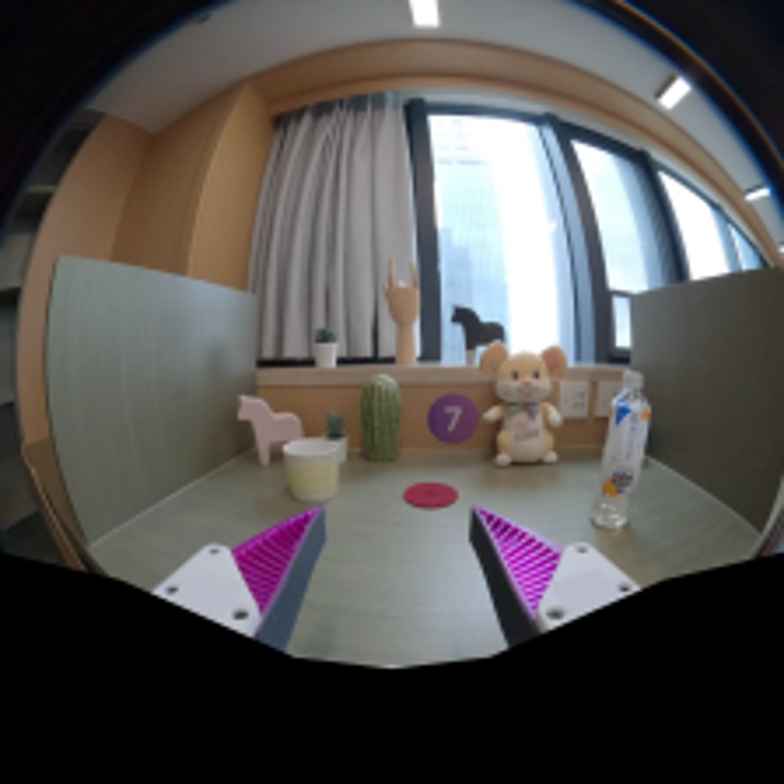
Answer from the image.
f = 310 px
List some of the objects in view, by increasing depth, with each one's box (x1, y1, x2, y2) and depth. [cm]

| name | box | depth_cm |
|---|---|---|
| clear plastic bottle | [592, 371, 651, 528] | 29.1 |
| pale yellow cup | [284, 438, 340, 504] | 44.6 |
| red round coaster | [402, 483, 458, 508] | 48.1 |
| plush mouse toy | [480, 340, 567, 466] | 56.3 |
| pink horse figurine | [238, 396, 301, 466] | 62.1 |
| green cactus decoration | [360, 374, 402, 462] | 62.5 |
| small potted plant | [326, 413, 346, 462] | 64.3 |
| purple round sign | [427, 392, 480, 444] | 70.3 |
| black horse figurine | [452, 304, 504, 350] | 72.8 |
| small potted plant | [315, 326, 336, 368] | 72.9 |
| wooden hand model | [385, 259, 420, 364] | 77.0 |
| gray curtain | [248, 94, 416, 360] | 96.0 |

